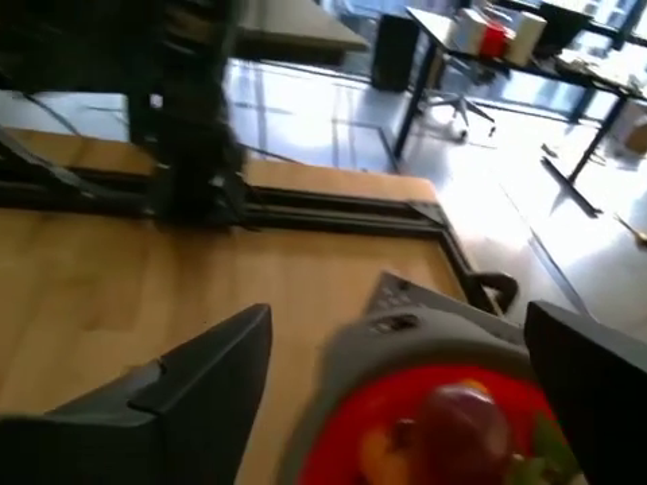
Operator: In this picture, how far from the camera is pixel (x=186, y=147)? No need to be exact.
Robot: about 0.5 metres
Operator: Depth estimate for the bowl located at (x=347, y=422), please. No need to be exact.
Robot: about 0.2 metres
Operator: Depth of pixel (x=375, y=410) from the viewer? No need to be exact.
Robot: about 0.2 metres
Operator: Tell me the distance from the viewpoint to pixel (x=456, y=121). No need to be exact.
Robot: about 3.5 metres
Operator: Pixel (x=438, y=31) is how far from the camera? No need to be exact.
Robot: about 2.2 metres
Operator: If I drew a straight line from pixel (x=422, y=162) to the bowl located at (x=347, y=422), how long would it be? No need to be exact.
Robot: about 2.7 metres
Operator: Which one is less deep in the scene, pixel (x=295, y=88) or pixel (x=422, y=162)?
Robot: pixel (x=422, y=162)
